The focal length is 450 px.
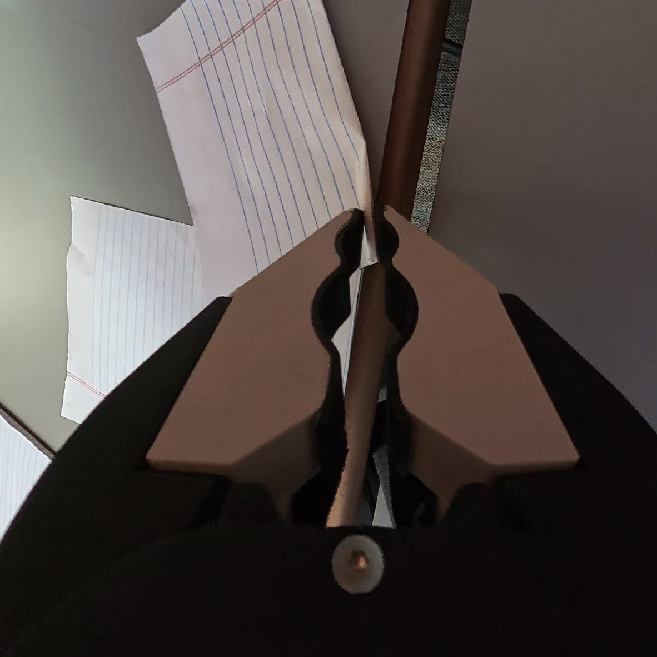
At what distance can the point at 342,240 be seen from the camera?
114 mm

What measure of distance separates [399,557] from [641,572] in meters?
0.029

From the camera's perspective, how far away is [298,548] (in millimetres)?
57

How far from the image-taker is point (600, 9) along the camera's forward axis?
96 millimetres

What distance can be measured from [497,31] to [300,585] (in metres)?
0.136

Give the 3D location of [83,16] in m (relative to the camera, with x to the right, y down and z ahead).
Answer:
(-0.122, -0.158, 0.214)

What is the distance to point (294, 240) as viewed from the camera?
169 mm

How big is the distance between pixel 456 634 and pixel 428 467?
2.6 centimetres

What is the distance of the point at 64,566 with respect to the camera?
63 mm

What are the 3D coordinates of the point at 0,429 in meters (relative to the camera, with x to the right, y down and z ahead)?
(-0.211, 0.060, 0.335)

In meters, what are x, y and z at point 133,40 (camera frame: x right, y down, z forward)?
(-0.089, -0.135, 0.197)

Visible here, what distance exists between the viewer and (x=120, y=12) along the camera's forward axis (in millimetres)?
198

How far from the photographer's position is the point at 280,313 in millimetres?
93

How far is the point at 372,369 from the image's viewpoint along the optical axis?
162mm

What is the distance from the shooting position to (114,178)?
22.5 centimetres
